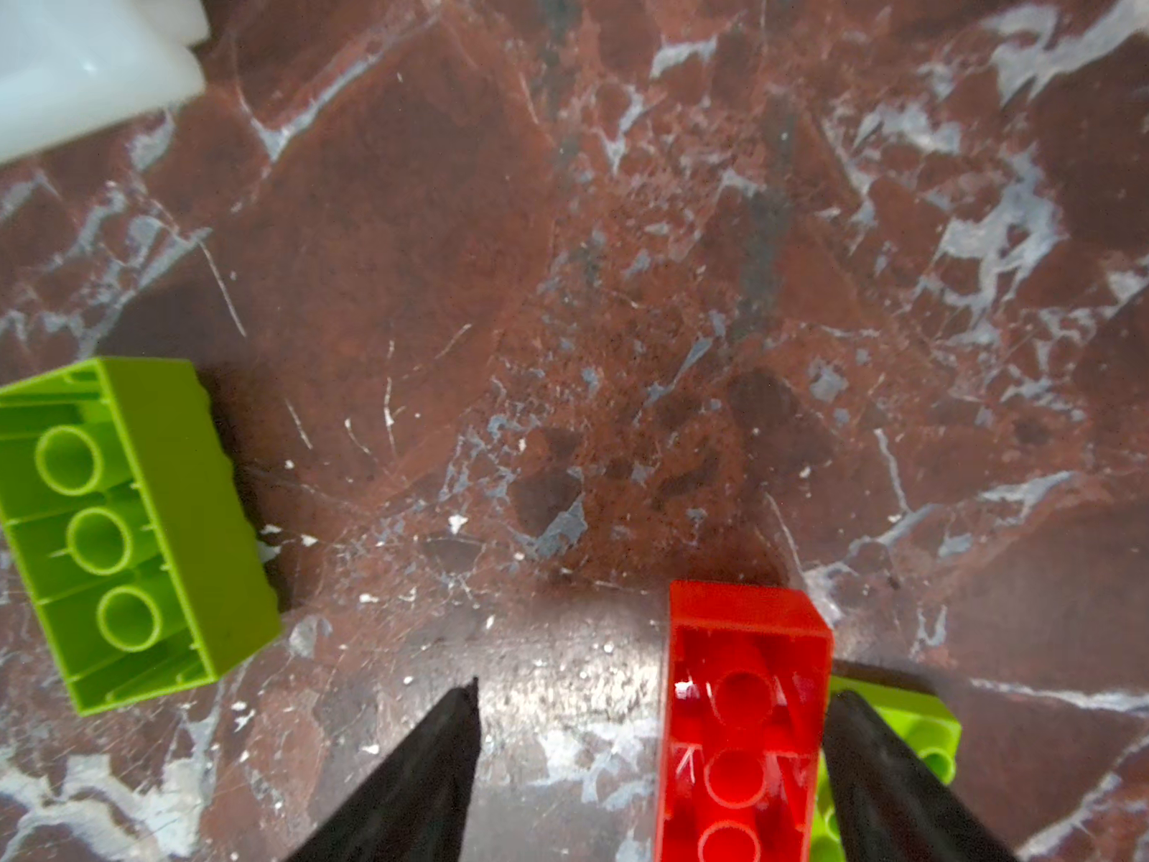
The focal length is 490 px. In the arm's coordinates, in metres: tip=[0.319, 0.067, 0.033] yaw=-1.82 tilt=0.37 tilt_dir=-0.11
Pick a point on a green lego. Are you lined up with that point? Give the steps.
Green lego: at (105, 468)
Spot straight below the gripper: (644, 641)
Gap right in the image ≈ -0.107 m
Gap up in the image ≈ 0.043 m
Image right, in the arm's axes = (cos(yaw), sin(yaw)) = (cos(-1.82), sin(-1.82)) = (-0.247, -0.969)
Image up, in the arm's axes = (-sin(yaw), cos(yaw)) = (0.969, -0.247)
Move = gap right · image right + gap up · image up = -0.107 · (-0.247, -0.969) + 0.043 · (0.969, -0.247) = (0.068, 0.093) m
Goal = tip + move = (0.319, 0.067) + (0.068, 0.093) = (0.387, 0.160) m
Distance to move = √(0.068² + 0.093²) = 0.115 m
Lined up (within 0.02 m)? 0.115 ≥ 0.02, so no
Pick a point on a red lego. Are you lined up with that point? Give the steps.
Red lego: at (751, 644)
Spot straight below the gripper: (644, 641)
Gap right in the image ≈ 0.022 m
Gap up in the image ≈ 0.010 m
Image right, in the arm's axes = (cos(yaw), sin(yaw)) = (cos(-1.82), sin(-1.82)) = (-0.247, -0.969)
Image up, in the arm's axes = (-sin(yaw), cos(yaw)) = (0.969, -0.247)
Move = gap right · image right + gap up · image up = 0.022 · (-0.247, -0.969) + 0.010 · (0.969, -0.247) = (0.004, -0.024) m
Goal = tip + move = (0.319, 0.067) + (0.004, -0.024) = (0.323, 0.043) m
Distance to move = √(0.004² + (-0.024)²) = 0.024 m
Lined up (within 0.02 m)? 0.024 ≥ 0.02, so no
